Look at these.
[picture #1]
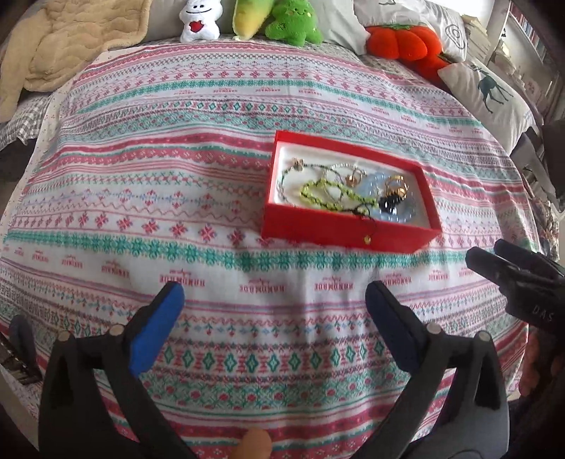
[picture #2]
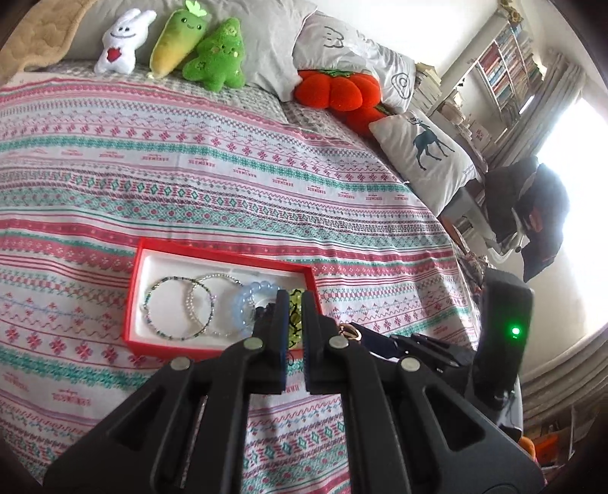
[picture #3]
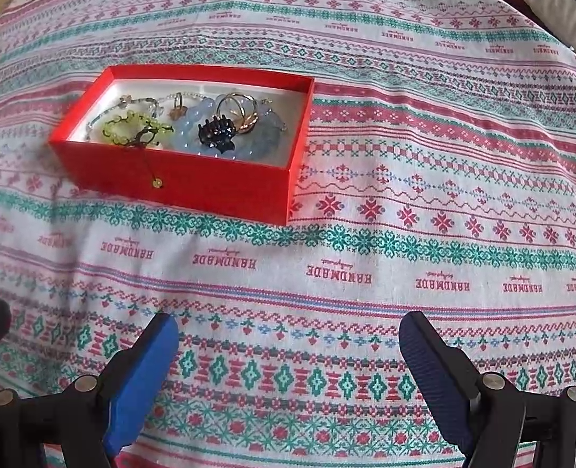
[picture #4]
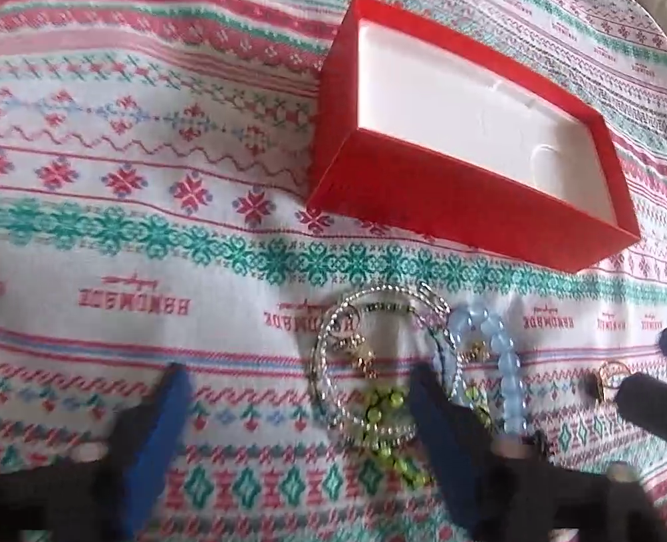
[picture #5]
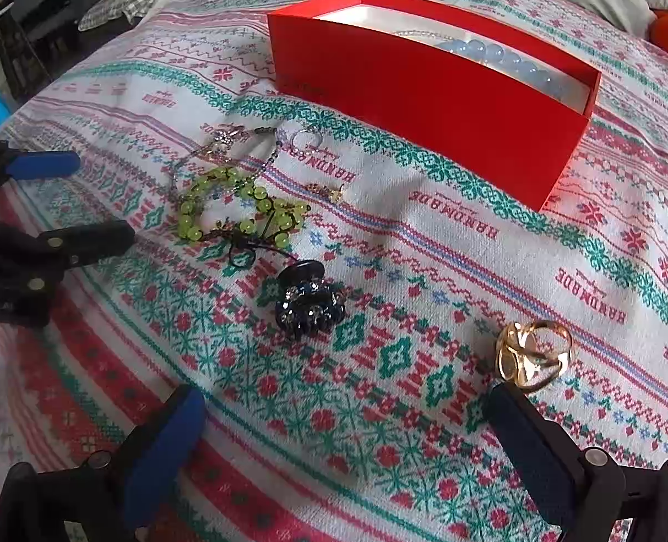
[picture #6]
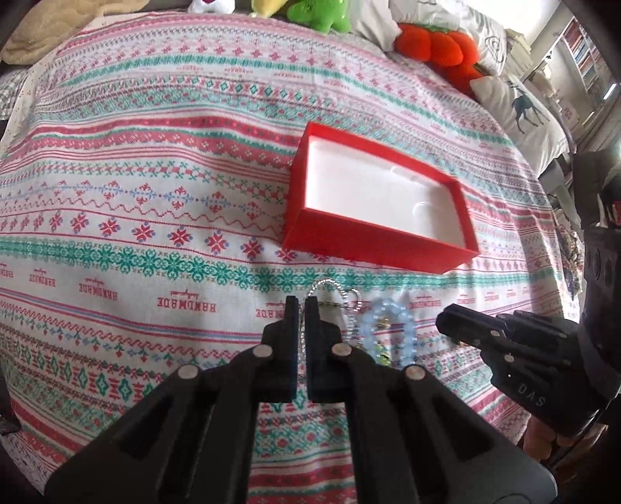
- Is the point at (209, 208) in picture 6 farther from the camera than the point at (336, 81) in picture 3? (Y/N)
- N
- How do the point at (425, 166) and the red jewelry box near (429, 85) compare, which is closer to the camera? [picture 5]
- The red jewelry box near (429, 85)
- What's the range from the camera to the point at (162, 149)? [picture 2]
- Approximately 29 centimetres
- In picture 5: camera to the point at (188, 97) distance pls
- Approximately 20 centimetres
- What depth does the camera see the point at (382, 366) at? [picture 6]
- Approximately 7 centimetres
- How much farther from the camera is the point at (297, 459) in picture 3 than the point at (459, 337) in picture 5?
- 3 centimetres
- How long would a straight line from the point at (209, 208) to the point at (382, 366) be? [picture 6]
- Approximately 16 centimetres
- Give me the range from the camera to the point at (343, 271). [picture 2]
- Approximately 35 centimetres
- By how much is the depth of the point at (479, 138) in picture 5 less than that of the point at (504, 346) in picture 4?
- 6 centimetres
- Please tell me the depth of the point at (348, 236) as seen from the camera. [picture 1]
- Approximately 19 centimetres
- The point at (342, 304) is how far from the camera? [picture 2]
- Approximately 31 centimetres
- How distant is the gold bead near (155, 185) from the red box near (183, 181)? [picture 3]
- Approximately 2 centimetres
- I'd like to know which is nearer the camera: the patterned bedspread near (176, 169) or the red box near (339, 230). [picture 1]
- The red box
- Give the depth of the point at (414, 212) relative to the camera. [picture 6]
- Approximately 21 centimetres
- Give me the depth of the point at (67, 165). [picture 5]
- Approximately 17 centimetres
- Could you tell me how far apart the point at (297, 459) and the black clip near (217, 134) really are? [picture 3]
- Approximately 19 centimetres
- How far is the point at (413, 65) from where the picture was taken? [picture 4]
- Approximately 18 centimetres
